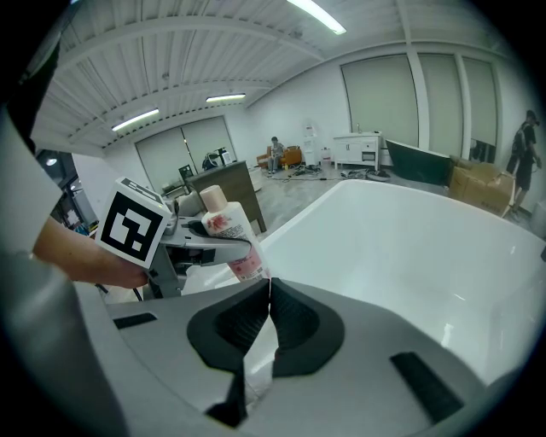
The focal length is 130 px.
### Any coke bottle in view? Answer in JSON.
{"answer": false}

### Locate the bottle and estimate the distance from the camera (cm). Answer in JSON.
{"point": [232, 235], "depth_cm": 18.8}

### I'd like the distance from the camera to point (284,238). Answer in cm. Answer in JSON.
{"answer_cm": 39.6}

